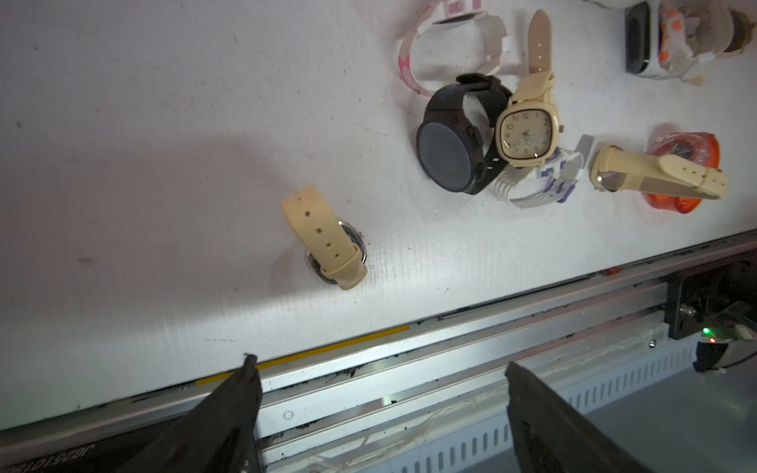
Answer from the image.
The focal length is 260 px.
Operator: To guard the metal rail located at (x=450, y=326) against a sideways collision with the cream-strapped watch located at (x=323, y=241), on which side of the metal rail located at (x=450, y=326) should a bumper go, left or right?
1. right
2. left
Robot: 2. left
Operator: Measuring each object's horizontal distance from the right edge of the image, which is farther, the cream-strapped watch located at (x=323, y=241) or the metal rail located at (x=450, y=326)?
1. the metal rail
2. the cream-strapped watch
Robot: 2. the cream-strapped watch
